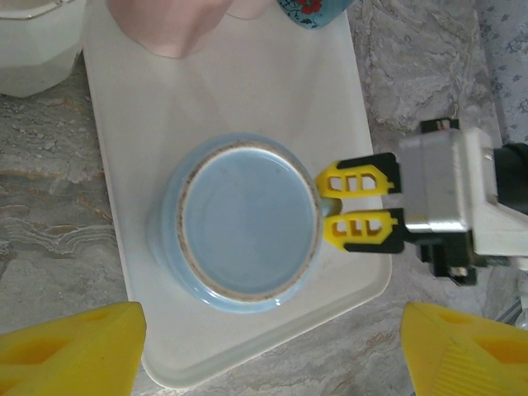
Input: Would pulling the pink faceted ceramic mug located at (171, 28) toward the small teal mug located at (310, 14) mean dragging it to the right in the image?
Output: yes
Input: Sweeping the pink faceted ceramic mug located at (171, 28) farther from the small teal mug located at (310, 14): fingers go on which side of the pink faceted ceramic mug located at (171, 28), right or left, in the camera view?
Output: right
